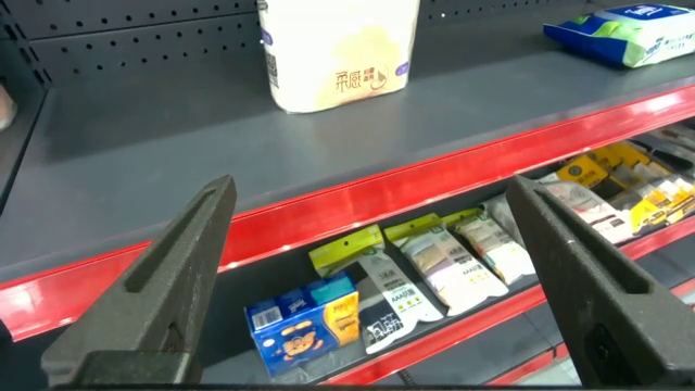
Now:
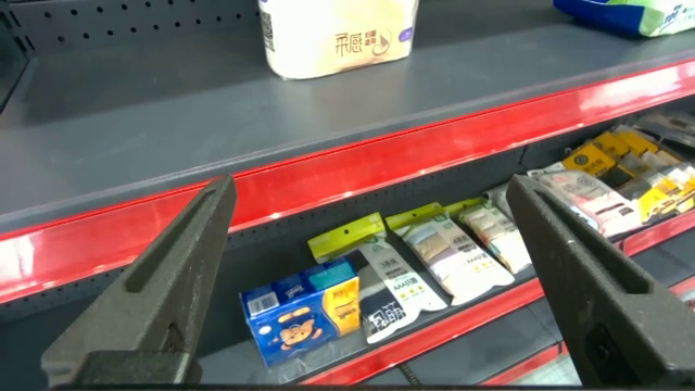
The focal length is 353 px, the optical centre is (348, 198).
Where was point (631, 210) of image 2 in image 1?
[622, 221]
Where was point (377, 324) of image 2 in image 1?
[375, 334]
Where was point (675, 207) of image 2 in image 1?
[666, 219]
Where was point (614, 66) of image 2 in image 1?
[597, 100]
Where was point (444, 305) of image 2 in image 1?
[440, 316]
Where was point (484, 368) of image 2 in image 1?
[481, 373]
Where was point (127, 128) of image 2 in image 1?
[143, 165]
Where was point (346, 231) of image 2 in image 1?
[346, 243]
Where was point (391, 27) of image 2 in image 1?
[388, 64]
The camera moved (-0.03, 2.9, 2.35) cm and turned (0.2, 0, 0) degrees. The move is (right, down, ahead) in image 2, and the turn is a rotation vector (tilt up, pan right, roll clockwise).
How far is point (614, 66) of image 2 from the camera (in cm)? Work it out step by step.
Match in image 1: (597, 100)
Lens distortion: small
With the camera's turn undone = (597, 100) rotated by (-0.2, 0, 0) degrees = (597, 101)
Parallax in y = 101 - 66 = 35 px
Pixels from centre = 101 - 198 = -97 px
Depth = (focal length × move down - pixels from centre × move ahead) / parallax = (353 × 2.9 - (-97) × 2.35) / 35 = (1023.7 - (-227.95)) / 35 = 1251.65 / 35 = 35.8 cm
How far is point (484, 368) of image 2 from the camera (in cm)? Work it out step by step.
Match in image 1: (481, 373)
Lens distortion: small
With the camera's turn undone = (481, 373) rotated by (-0.2, 0, 0) degrees = (481, 375)
Parallax in y = 375 - 368 = 7 px, too small to triangulate
Estimated depth ≈ 92.7 cm
